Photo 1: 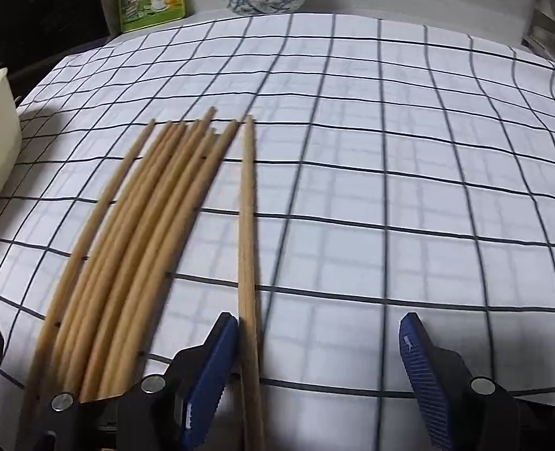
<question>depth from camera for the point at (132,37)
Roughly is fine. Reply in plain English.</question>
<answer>I'd say 17 inches.</answer>
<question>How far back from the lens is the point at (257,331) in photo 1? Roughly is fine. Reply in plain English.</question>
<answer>Maybe 5 inches.</answer>
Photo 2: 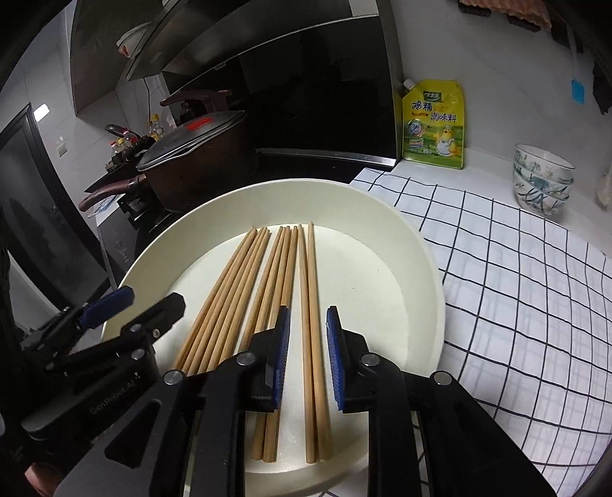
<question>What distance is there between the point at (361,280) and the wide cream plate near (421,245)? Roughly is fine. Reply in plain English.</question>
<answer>About 3 inches.</answer>
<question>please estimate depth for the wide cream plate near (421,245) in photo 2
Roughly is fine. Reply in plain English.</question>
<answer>Estimated at 6 inches.</answer>
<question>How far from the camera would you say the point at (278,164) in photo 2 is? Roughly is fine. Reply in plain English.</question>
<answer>Maybe 20 inches.</answer>
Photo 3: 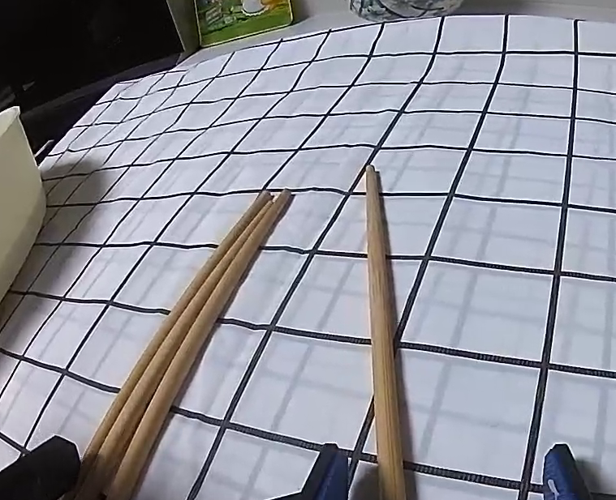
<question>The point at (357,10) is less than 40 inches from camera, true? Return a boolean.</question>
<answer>true</answer>
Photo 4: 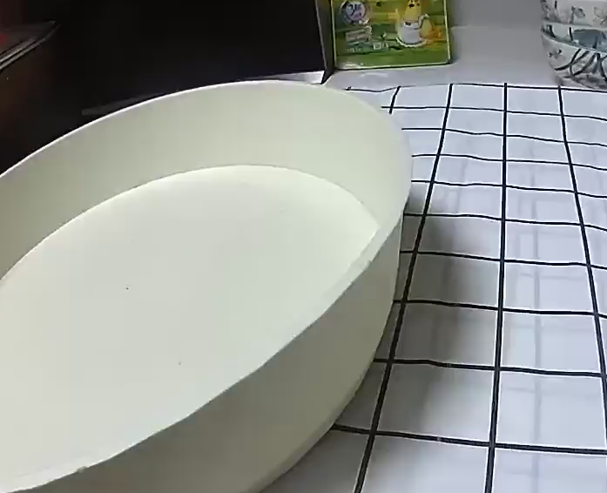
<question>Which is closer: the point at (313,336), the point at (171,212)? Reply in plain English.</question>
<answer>Closer: the point at (313,336)</answer>
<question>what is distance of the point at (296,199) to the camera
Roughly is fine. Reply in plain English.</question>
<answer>About 12 inches from the camera.</answer>
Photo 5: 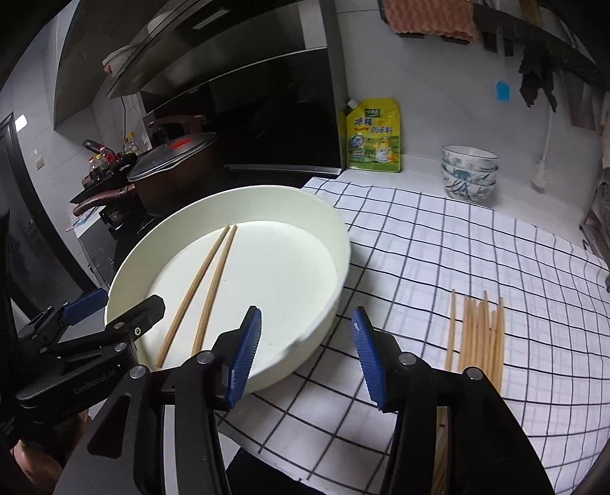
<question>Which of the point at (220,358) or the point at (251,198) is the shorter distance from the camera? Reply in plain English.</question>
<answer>The point at (220,358) is nearer the lens.</answer>
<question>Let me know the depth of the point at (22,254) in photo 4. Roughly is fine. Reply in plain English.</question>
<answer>About 13 inches from the camera.</answer>
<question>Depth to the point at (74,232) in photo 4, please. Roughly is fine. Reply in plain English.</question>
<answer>The depth is 13 inches.</answer>
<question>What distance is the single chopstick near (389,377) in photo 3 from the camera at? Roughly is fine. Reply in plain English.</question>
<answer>Looks like 6 inches.</answer>
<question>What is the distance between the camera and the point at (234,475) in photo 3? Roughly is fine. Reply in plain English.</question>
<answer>The depth is 5 inches.</answer>
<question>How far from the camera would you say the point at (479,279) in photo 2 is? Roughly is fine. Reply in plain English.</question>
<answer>Somewhere near 8 inches.</answer>
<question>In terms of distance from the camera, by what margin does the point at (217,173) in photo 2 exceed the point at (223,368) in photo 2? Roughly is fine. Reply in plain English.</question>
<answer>I'd say 8 inches.</answer>
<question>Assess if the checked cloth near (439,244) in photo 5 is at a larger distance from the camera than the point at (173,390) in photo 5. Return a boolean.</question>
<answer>true</answer>
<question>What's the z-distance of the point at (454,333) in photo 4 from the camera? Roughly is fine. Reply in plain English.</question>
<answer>That's 9 inches.</answer>
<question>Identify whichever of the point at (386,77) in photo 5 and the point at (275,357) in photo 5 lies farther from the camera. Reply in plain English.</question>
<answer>I'd go with the point at (386,77) in photo 5.</answer>
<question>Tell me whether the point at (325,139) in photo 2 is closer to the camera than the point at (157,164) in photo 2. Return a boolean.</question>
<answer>false</answer>
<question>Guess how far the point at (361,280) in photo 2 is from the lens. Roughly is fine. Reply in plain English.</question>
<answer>Close to 8 inches.</answer>
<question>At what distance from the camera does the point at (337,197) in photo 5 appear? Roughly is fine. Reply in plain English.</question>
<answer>That's 16 inches.</answer>
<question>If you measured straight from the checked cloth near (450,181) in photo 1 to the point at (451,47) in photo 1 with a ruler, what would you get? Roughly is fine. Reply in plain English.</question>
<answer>roughly 8 inches</answer>
